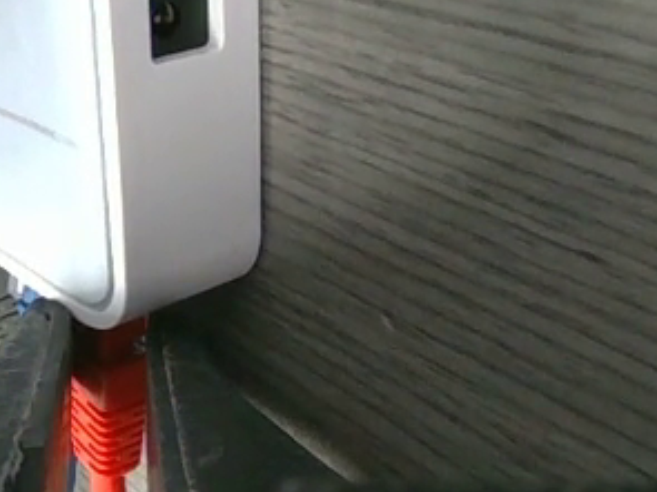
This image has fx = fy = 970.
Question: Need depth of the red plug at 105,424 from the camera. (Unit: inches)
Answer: It's 5.6 inches away.

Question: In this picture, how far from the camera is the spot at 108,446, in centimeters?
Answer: Looks like 14.5 centimeters.

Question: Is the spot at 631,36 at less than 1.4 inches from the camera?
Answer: no

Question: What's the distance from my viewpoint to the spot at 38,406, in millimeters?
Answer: The spot at 38,406 sits about 96 millimeters away.

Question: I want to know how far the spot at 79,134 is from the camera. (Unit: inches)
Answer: Roughly 4.3 inches from the viewpoint.

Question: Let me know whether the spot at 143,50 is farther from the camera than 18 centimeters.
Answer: no

